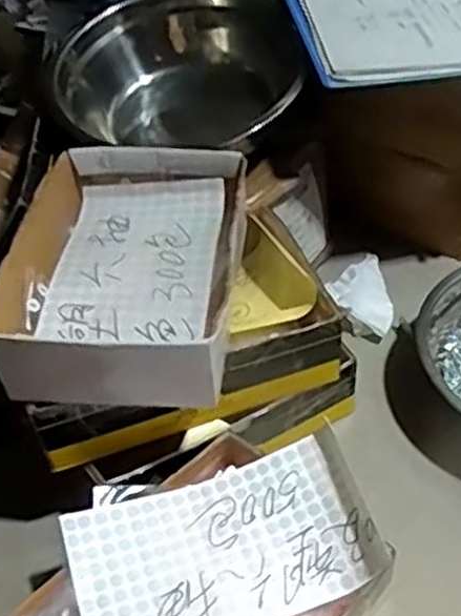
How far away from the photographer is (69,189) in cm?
64.1

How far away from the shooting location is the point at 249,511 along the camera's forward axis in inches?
21.77

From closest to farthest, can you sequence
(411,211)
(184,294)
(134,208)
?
(184,294), (134,208), (411,211)

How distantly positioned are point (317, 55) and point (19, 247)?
298 mm

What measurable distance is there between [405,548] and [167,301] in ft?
0.93

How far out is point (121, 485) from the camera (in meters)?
0.56

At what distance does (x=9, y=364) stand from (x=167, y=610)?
199 millimetres

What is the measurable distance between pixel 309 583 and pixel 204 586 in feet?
0.24

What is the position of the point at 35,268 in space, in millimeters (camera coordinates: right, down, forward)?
(-143, -28, 574)

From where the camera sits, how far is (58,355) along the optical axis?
1.770ft

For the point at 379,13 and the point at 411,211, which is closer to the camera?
the point at 379,13

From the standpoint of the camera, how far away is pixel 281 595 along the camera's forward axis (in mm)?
507

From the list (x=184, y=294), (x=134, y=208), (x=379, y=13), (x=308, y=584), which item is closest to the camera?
(x=308, y=584)

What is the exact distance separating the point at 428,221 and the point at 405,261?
0.05 m

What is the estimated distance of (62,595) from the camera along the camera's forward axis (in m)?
0.52

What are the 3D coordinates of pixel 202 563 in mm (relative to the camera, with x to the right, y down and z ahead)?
(-21, 184, 526)

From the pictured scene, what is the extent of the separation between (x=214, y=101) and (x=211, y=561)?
1.589 feet

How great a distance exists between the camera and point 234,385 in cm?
58.6

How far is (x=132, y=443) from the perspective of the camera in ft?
1.93

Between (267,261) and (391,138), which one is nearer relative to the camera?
(267,261)

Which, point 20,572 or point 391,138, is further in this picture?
point 391,138

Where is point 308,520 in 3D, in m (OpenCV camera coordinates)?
(0.058, 0.159, 0.542)

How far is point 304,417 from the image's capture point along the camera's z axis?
0.66 m
